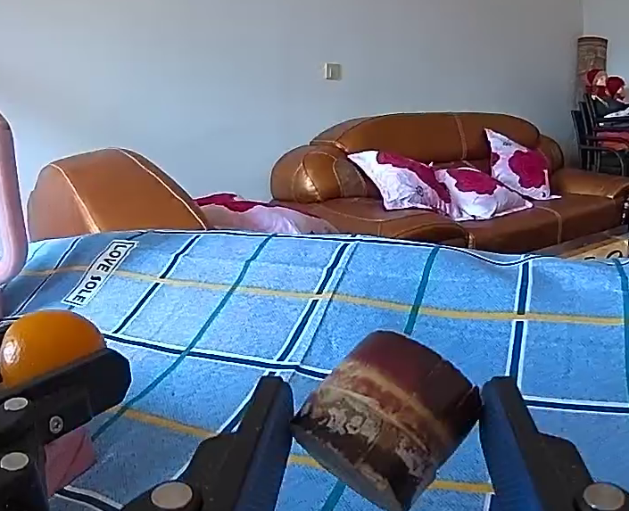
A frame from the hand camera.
what is the distance from camera to pixel (322,152) minus the distance to pixel (405,398)
Options: 3.631 meters | 1.770 meters | 2.535 meters
Answer:
2.535 meters
what is the distance from camera to pixel (268,339) minus the distance to pixel (263,413)
Options: 0.301 meters | 0.428 meters | 0.149 meters | 0.212 meters
Answer:
0.301 meters
what is the distance from camera to pixel (273,158) minus the distance to pixel (85,90)
Options: 0.285 meters | 0.143 meters | 0.567 meters
Answer:
0.567 meters
Guess how far pixel (520,304) is from the lens.
Options: 0.175 meters | 0.376 meters
Answer:
0.376 meters
I want to know how far pixel (85,90) is from pixel (273,158).
Options: 0.600 meters | 1.024 meters
Answer:
1.024 meters
